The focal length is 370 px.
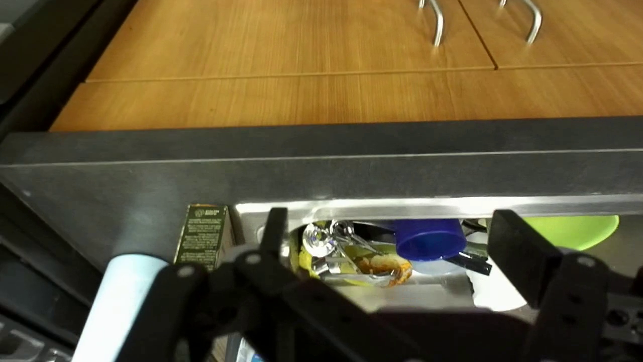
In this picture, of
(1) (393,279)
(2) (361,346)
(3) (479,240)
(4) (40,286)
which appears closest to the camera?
(2) (361,346)

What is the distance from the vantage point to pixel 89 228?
1.195ft

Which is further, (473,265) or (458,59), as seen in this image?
(473,265)

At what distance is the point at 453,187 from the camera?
12.26 inches

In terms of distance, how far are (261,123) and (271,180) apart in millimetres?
74

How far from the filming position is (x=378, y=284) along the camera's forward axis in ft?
2.032

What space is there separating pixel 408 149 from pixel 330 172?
0.207 ft

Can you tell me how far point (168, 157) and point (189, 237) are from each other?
0.070m

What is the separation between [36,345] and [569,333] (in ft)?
1.524

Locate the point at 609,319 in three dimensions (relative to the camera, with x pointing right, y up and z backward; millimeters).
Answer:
(88, -42, -113)

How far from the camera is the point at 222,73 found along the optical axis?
0.402 metres

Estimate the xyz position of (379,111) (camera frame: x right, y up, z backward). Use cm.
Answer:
(5.5, 6.7, -35.6)

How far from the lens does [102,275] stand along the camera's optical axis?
1.481 feet

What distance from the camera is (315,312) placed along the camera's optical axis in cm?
8.4

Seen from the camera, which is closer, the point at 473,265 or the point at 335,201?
the point at 335,201

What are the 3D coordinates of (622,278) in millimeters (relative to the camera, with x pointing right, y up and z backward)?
(94, -30, -115)

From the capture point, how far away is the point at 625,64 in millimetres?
388

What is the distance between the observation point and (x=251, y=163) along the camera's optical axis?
0.285 meters

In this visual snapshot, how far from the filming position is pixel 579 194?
0.319 m

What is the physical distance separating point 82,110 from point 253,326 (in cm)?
34.7

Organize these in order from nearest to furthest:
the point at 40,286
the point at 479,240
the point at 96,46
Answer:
the point at 40,286, the point at 96,46, the point at 479,240

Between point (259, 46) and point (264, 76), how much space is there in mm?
60

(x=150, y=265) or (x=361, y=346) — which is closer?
(x=361, y=346)
